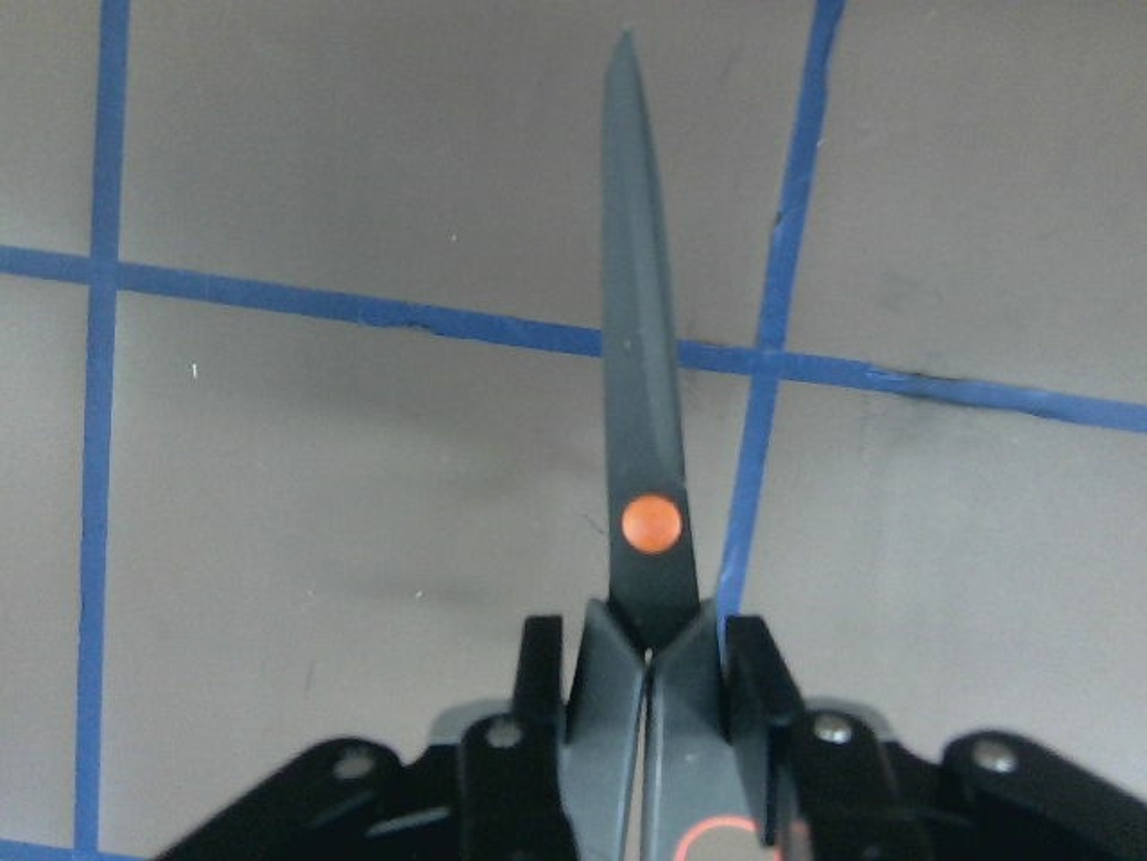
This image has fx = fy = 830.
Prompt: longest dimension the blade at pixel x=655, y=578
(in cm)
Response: about 10.3 centimetres

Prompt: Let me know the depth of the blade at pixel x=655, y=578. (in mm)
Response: about 142 millimetres

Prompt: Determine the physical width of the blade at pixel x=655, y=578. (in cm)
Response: about 1.3 centimetres

